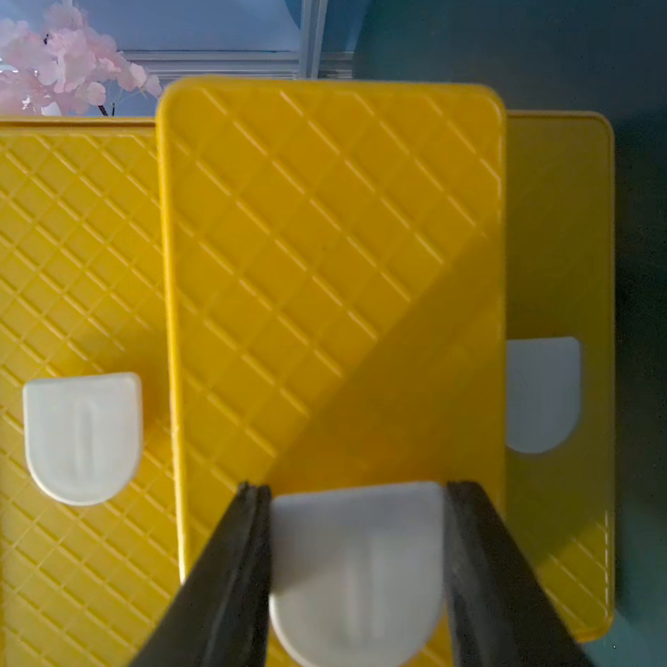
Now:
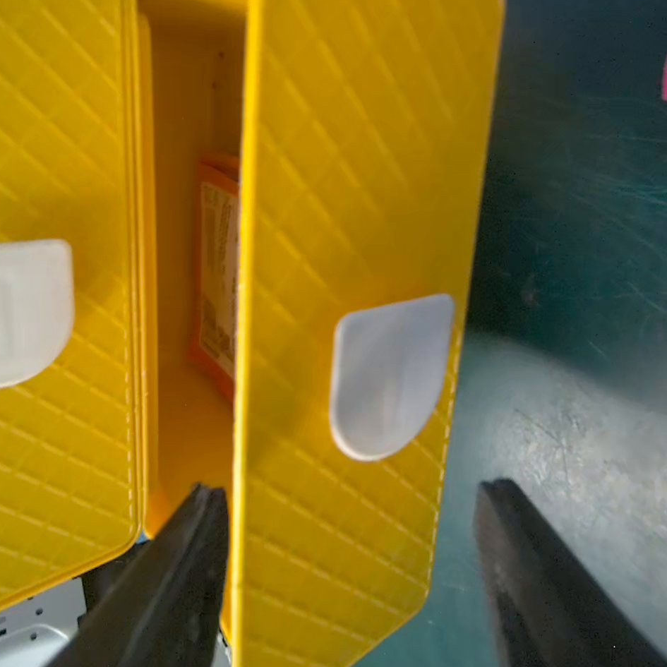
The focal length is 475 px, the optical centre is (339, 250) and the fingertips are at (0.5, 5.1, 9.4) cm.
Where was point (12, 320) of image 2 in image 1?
[92, 444]
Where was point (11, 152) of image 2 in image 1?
[104, 295]
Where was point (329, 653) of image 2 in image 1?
out of view
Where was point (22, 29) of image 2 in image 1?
[112, 194]
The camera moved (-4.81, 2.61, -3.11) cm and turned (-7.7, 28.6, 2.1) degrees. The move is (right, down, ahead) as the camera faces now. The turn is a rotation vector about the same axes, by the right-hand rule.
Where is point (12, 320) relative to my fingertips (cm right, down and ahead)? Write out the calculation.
In image 1: (92, 444)
Lens distortion: small
With the camera's turn undone = (92, 444) rotated by (7.7, -28.6, -2.1) degrees = (-315, 474)
Disparity in x = -315 - 12 = -327 px
Pixels from centre = -315 - 339 = -654 px
Depth = (focal length × move right - pixels from centre × move ahead) / disparity = (475 × (-4.81) - (-654) × (-3.11)) / (-327) = (-2284.75 - 2033.94) / (-327) = -4318.69 / (-327) = 13.2 cm
Right of the camera = (x - centre x) × depth / focal length = (12 - 339) × 13.2 / 475 = -9.1 cm
Down from the camera = (y - centre y) × depth / focal length = (320 - 250) × 13.2 / 475 = 1.9 cm
Offset = (right, down, depth) - fingertips = (-9.1, 1.9, 13.2) - (0.5, 5.1, 9.4) = (-9.6, -3.2, 3.8) cm
Would closing now pinch that exact spot? no
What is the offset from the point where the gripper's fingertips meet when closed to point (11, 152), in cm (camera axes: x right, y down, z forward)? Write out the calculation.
In image 1: (104, 295)
Lens distortion: small
With the camera's turn undone = (104, 295) rotated by (7.7, -28.6, -2.1) degrees = (-331, 256)
Disparity in x = -331 - 11 = -342 px
Pixels from centre = -331 - 339 = -670 px
Depth = (focal length × move right - pixels from centre × move ahead) / disparity = (475 × (-4.81) - (-670) × (-3.11)) / (-342) = (-2284.75 - 2083.7) / (-342) = -4368.45 / (-342) = 12.8 cm
Right of the camera = (x - centre x) × depth / focal length = (11 - 339) × 12.8 / 475 = -8.8 cm
Down from the camera = (y - centre y) × depth / focal length = (152 - 250) × 12.8 / 475 = -2.6 cm
Offset = (right, down, depth) - fingertips = (-8.8, -2.6, 12.8) - (0.5, 5.1, 9.4) = (-9.3, -7.7, 3.4) cm
Would closing now pinch that exact spot? no
